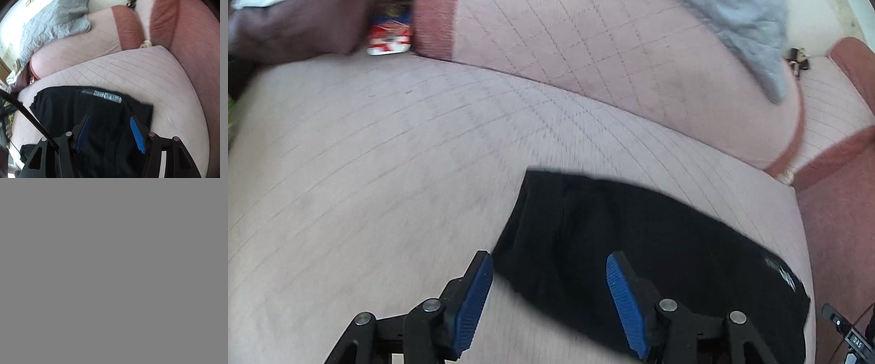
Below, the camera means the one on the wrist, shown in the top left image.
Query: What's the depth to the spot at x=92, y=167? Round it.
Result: 13 cm
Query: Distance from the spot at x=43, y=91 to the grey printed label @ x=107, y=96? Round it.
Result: 36 cm
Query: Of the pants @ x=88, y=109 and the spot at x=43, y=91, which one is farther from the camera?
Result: the spot at x=43, y=91
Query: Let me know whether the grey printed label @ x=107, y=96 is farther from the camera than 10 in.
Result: no
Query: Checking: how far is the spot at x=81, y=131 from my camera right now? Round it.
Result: 8 cm
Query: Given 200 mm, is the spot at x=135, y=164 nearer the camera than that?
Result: yes
